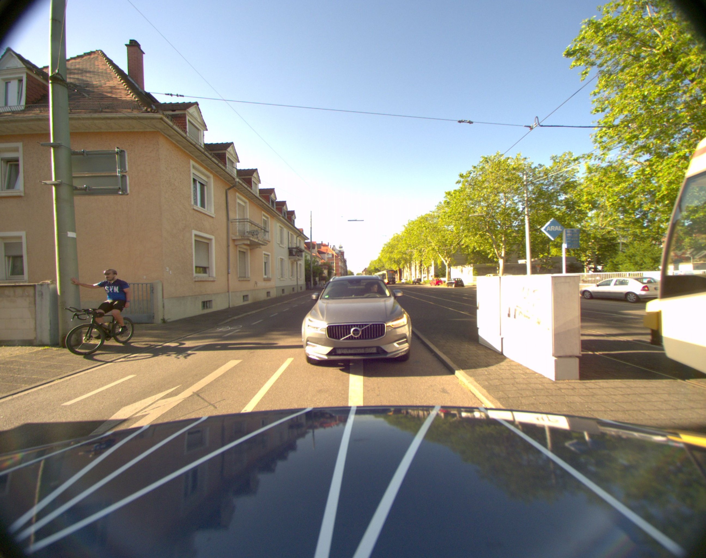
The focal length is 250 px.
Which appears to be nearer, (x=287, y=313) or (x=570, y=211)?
(x=287, y=313)

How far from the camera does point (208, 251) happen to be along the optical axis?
12.5 metres

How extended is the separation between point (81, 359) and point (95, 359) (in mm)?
230

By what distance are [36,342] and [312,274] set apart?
33096mm

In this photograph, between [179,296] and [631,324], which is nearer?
[631,324]

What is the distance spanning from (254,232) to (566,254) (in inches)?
1091

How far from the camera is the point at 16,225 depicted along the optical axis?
921 centimetres

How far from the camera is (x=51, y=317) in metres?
5.88

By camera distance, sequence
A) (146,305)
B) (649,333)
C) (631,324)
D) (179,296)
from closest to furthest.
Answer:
(649,333) < (631,324) < (146,305) < (179,296)

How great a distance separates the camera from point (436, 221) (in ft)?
162

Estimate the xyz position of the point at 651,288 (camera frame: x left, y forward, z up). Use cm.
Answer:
(-404, 338, -8)

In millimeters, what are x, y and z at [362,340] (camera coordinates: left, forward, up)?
(-115, 3737, -877)

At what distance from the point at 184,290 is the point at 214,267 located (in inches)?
94.9

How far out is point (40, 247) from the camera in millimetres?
9231

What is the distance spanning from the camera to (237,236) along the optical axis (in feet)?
47.0

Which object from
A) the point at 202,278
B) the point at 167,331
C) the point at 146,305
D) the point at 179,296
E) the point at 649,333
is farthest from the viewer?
the point at 202,278

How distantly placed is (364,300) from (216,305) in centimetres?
988

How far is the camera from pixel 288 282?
26274mm

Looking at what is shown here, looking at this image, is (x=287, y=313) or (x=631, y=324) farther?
(x=287, y=313)

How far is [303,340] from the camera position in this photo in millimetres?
3995

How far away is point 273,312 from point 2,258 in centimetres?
1018

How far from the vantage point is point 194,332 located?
8622 mm

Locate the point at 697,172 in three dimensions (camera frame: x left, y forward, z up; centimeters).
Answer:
(-368, 266, 117)
